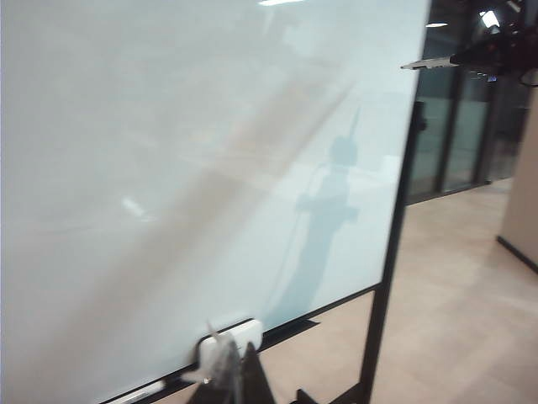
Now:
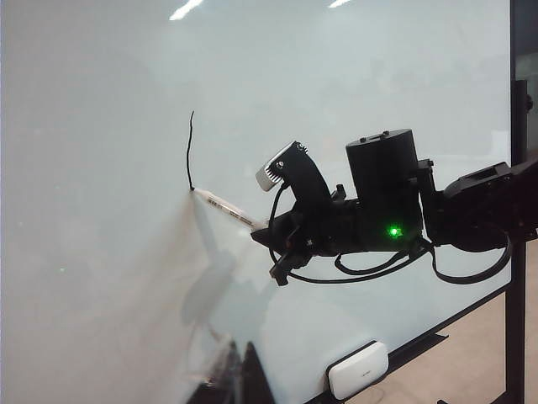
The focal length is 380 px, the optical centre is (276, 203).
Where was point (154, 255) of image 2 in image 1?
[18, 183]
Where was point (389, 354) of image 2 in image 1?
[264, 333]
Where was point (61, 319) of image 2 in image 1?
out of view
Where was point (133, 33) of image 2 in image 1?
out of view
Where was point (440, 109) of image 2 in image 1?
[351, 108]
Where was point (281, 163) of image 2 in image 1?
moved
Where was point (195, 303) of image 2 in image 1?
[61, 249]
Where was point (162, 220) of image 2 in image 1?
[36, 145]
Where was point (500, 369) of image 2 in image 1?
[355, 366]
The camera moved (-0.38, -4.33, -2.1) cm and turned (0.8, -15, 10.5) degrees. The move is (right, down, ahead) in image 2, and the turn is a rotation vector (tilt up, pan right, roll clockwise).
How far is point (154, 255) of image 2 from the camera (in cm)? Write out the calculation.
Match in image 1: (18, 183)
Lens distortion: small
Without the rotation = (18, 183) rotated by (-0.8, 15, -10.5) degrees = (144, 224)
Shift in y = 224 - 255 = -31 px
Pixels from centre = 224 - 203 = 21 px
Depth = (focal length * move down - pixels from centre * move ahead) / shift = (380 * (-4.33) - 21 * (-2.1)) / (-31) = (-1645.4 - (-44.1)) / (-31) = -1601.3 / (-31) = 51.7 cm
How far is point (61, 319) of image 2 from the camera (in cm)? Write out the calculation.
Match in image 1: out of view, so can't triangulate
Depth by eye: about 46.9 cm
